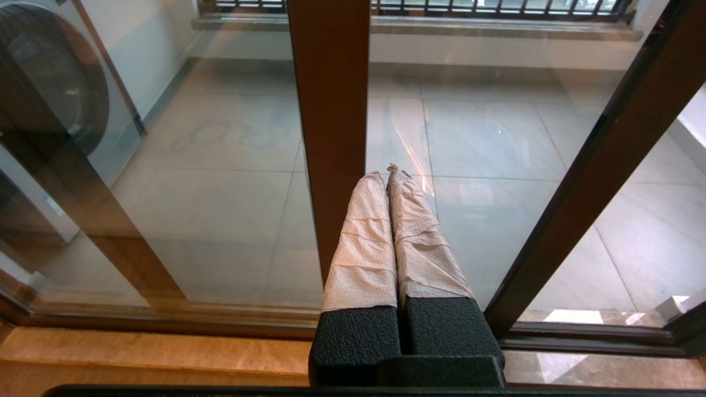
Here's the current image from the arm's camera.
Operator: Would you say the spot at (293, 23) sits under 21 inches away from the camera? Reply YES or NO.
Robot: YES
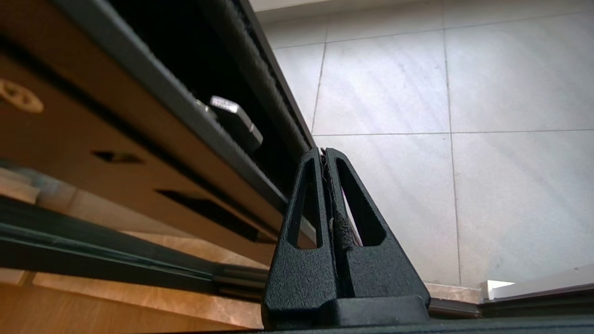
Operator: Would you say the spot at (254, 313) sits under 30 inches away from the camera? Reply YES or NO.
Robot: NO
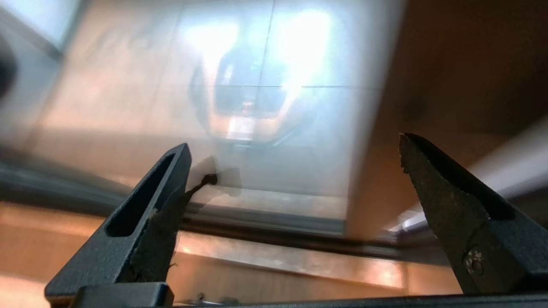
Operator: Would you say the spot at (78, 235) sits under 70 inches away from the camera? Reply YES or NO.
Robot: YES
